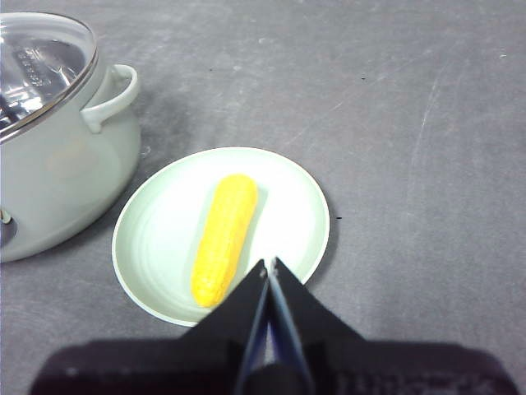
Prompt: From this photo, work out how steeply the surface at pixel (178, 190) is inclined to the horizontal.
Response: 24 degrees

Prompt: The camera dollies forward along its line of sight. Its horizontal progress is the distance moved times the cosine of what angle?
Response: 50 degrees

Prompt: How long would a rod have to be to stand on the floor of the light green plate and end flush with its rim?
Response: 2 cm

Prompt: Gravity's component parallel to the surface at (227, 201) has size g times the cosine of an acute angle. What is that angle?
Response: 87 degrees

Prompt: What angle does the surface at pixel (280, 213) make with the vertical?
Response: 87 degrees

